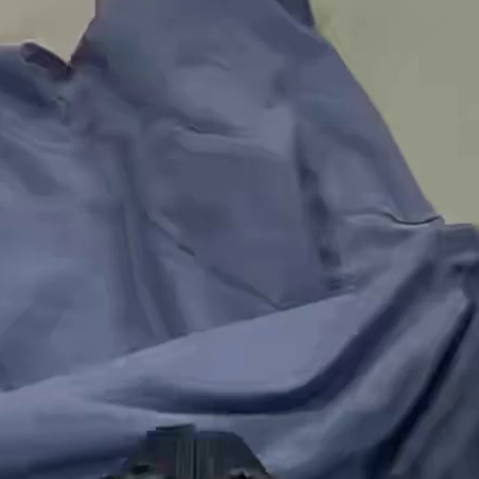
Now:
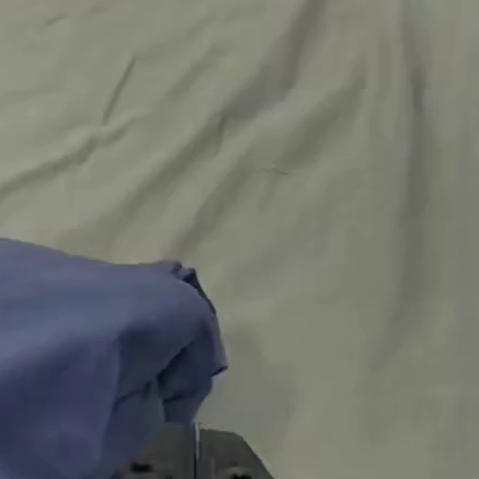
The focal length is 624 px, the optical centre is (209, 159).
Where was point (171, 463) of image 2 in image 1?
on the gripper
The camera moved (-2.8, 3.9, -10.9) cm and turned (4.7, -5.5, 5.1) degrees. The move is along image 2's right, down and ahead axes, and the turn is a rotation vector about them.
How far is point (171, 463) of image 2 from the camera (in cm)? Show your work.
Match in image 1: it moves with the camera, so can't triangulate
Estimated depth: about 9.4 cm
